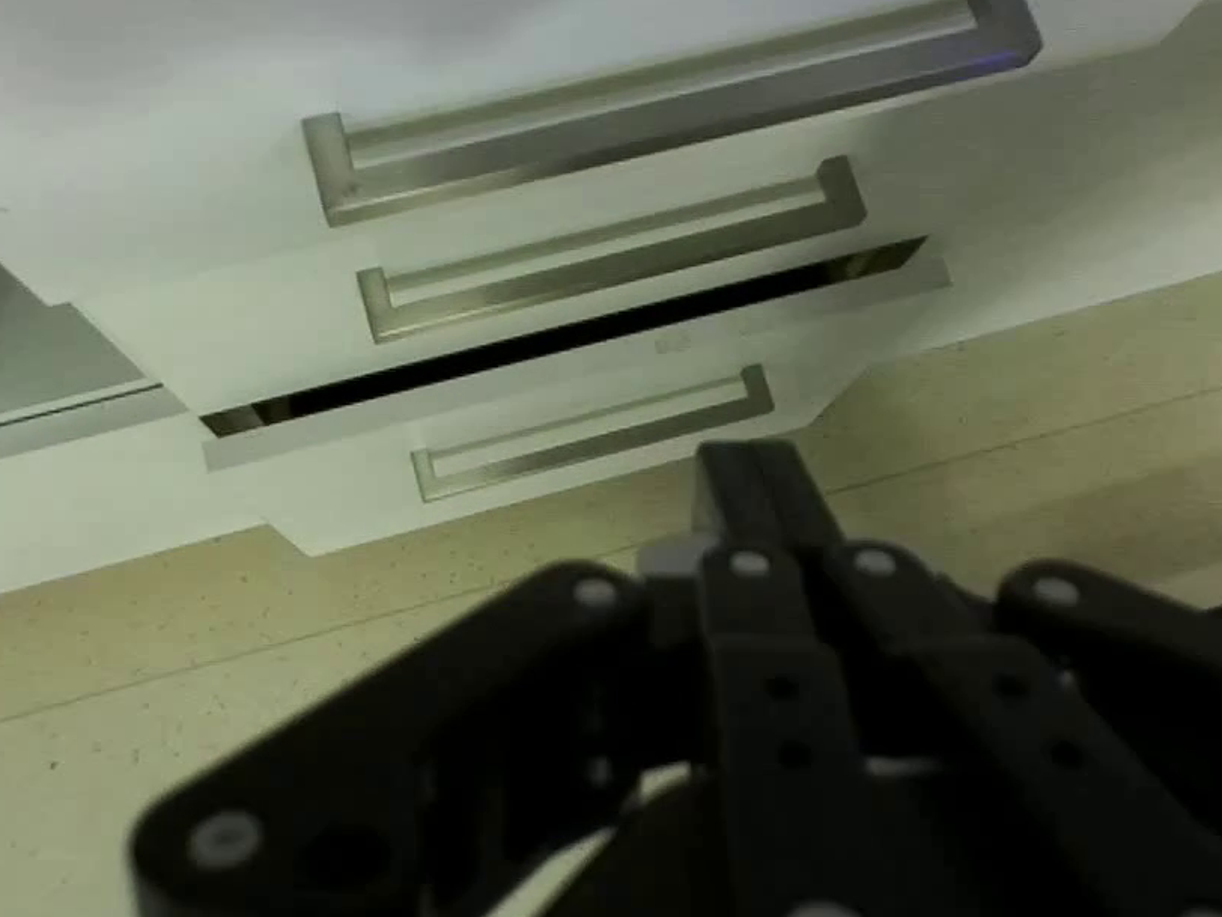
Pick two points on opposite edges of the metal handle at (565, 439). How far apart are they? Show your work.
True size ≈ 26.4 cm
Opposite edges: (415, 478), (768, 388)
Apparent size = √((768 − 415)² + (478 − 388)²) = 364 px
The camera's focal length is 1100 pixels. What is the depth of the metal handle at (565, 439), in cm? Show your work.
Depth = focal length × true size ÷ apparent size = 1100 × 26.4 ÷ 364 = 79.8 cm
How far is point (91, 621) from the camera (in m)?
0.980
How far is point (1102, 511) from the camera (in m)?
1.059
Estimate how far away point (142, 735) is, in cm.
95.0
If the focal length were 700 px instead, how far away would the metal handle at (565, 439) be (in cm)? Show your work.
Depth = focal length × true size ÷ apparent size = 700 × 26.4 ÷ 364 = 50.8 cm
